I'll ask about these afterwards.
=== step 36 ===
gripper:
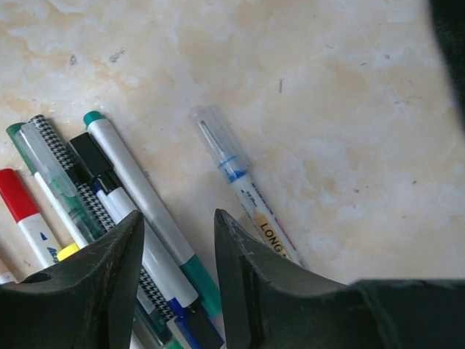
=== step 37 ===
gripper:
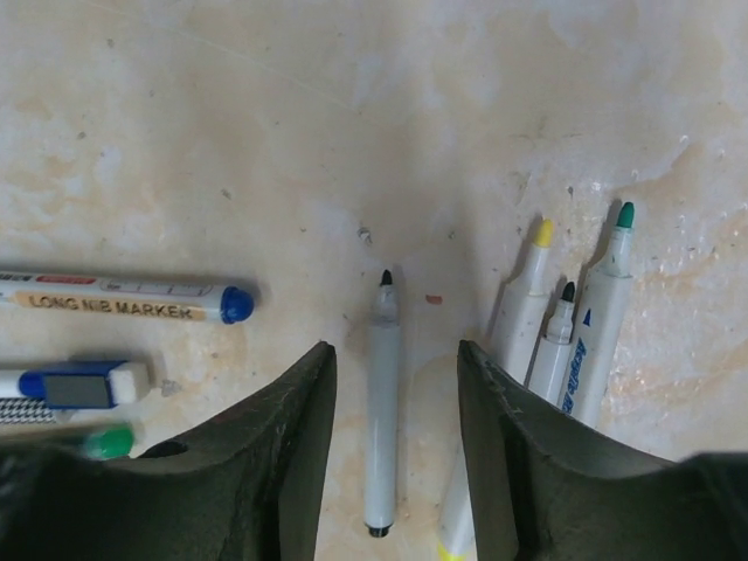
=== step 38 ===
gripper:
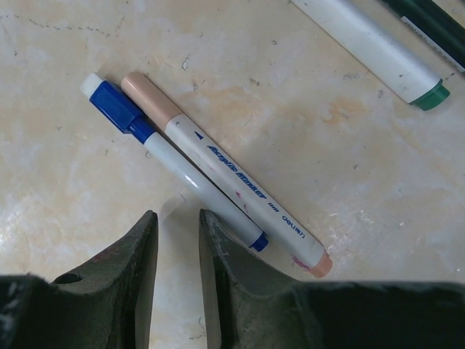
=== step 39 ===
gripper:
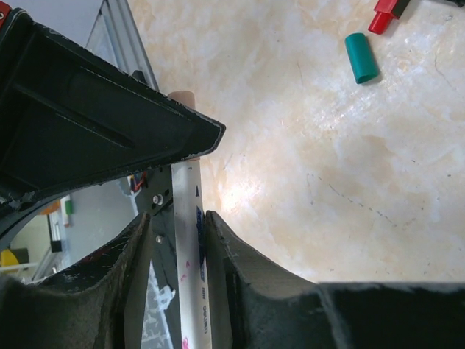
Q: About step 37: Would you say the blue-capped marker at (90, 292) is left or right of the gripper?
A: Left
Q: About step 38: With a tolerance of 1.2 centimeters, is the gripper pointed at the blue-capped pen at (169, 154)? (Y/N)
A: N
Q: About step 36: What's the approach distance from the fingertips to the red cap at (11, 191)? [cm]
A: Roughly 2.4 centimeters
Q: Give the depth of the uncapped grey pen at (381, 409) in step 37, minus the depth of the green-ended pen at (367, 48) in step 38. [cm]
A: 4.0 centimeters
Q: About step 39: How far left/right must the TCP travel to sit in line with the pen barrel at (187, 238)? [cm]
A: 0.4 centimeters right
